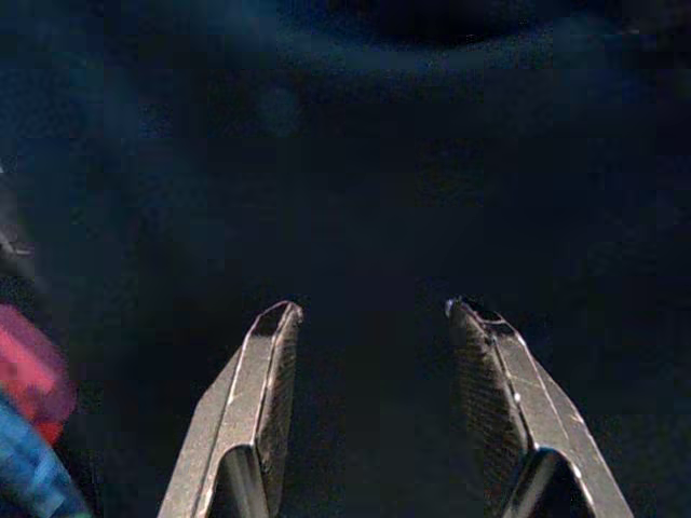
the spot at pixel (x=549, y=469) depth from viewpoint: 6.6 cm
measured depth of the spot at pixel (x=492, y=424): 8.0 cm
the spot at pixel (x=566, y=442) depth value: 6.7 cm
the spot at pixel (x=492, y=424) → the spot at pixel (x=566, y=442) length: 1.6 cm
